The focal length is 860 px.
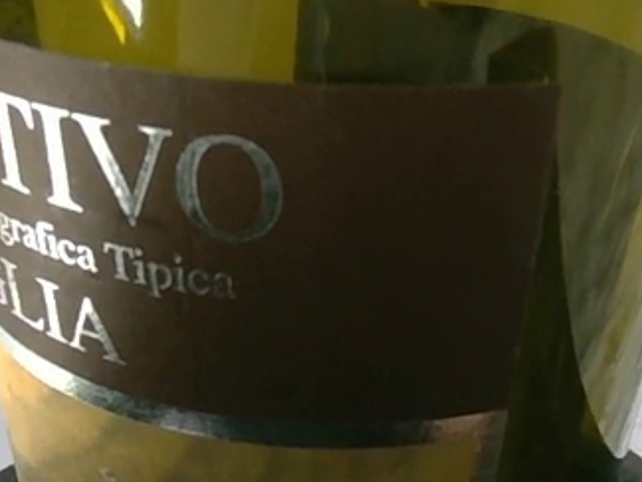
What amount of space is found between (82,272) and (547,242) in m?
0.04

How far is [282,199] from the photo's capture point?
0.06 metres

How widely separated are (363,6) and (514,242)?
0.02 m

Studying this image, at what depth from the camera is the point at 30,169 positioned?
0.06 meters

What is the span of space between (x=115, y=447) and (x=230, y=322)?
0.02 m

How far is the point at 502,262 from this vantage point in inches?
2.52

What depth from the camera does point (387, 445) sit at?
6.8 centimetres

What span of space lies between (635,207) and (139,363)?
0.04 meters

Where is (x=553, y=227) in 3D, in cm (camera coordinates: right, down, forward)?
(1.8, -0.1, 6.5)

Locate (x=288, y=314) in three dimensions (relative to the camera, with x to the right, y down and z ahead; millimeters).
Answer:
(-2, 5, 63)

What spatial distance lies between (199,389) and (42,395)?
0.02 metres

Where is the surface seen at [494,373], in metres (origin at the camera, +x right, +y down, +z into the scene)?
(0.014, 0.011, 0.068)

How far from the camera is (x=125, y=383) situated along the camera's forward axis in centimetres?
6.8

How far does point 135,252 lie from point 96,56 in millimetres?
14

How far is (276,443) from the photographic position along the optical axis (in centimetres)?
6.7

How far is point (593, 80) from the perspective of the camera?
0.06 metres

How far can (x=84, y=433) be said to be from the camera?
0.239 feet

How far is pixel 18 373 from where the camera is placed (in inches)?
2.95
